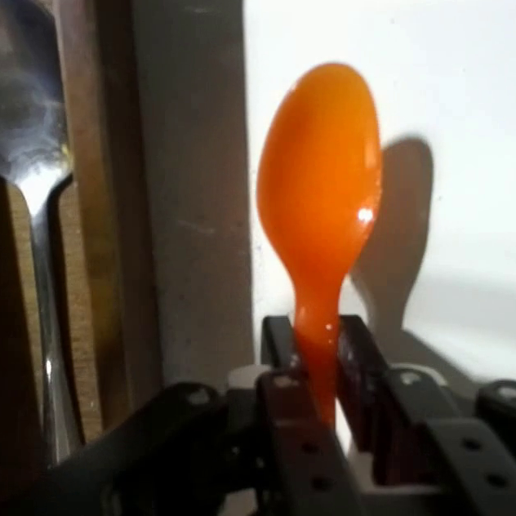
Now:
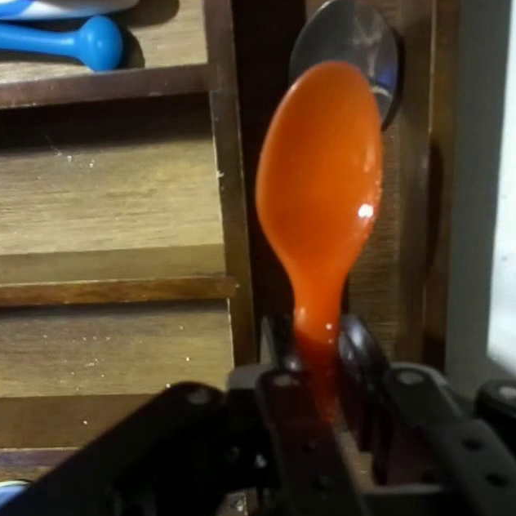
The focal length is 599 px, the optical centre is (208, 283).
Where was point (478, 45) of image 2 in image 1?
[206, 63]
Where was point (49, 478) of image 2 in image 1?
on the gripper
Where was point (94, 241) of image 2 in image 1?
out of view
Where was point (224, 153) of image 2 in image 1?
out of view
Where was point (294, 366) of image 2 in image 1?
on the gripper
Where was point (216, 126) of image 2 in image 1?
out of view
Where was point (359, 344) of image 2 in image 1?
on the gripper
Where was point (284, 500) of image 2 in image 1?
on the gripper
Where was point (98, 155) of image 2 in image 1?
out of view
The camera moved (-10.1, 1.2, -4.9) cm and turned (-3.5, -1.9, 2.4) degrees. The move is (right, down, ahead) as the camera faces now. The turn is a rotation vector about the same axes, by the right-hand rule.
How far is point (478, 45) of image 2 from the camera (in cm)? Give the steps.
Same point in image 1: (206, 63)
Lens distortion: small
With the camera's turn undone = (206, 63) rotated by (3.5, 1.9, -2.4) degrees = (216, 20)
Parallax in x = 216 - 478 = -262 px
Pixels from centre = 216 - 208 = 8 px
Depth = (focal length * move right - pixels from centre * move ahead) / parallax = (599 * (-10.1) - 8 * (-4.9)) / (-262) = (-6049.9 - (-39.2)) / (-262) = -6010.7 / (-262) = 22.9 cm
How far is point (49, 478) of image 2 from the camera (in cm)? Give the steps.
Same point in image 1: it moves with the camera, so can't triangulate
Depth ≈ 9.8 cm
